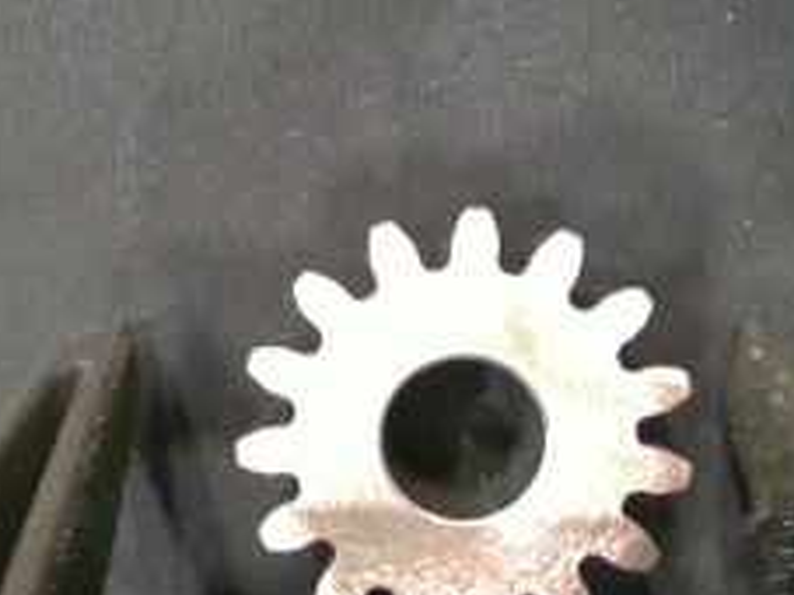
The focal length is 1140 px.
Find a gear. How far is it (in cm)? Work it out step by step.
Location: (480, 554)
Opposite edges: (257, 434), (634, 434)
Apparent span = 634 − 257 = 377 px
Actual span ≈ 3.5 cm
Distance = focal length × actual span ÷ apparent span = 1140 × 3.5 ÷ 377 = 10.6 cm
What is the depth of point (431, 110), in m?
0.127
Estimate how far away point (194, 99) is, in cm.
12.9
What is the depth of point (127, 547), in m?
0.135
